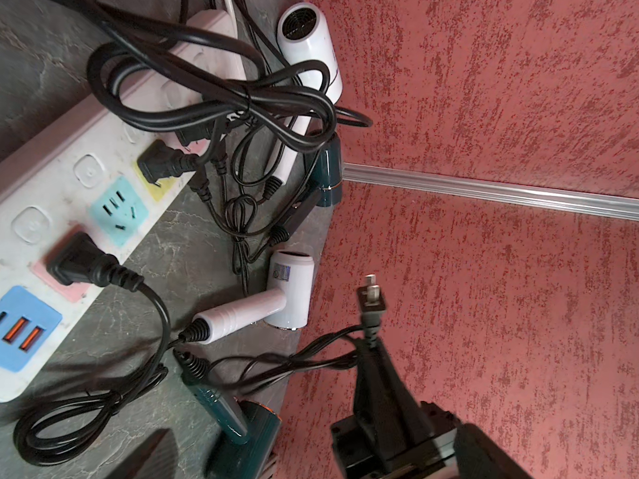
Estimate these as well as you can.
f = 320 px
Looking at the gripper, is the black two-prong plug at pixel x=80, y=264 off to its left or its right?
[A] right
[B] left
=> B
How far must I push the gripper forward so the fingertips line up with the black two-prong plug at pixel x=80, y=264?
[A] 3.7 inches
[B] 5.7 inches
[C] 2.4 inches
[D] 1.5 inches
=> A
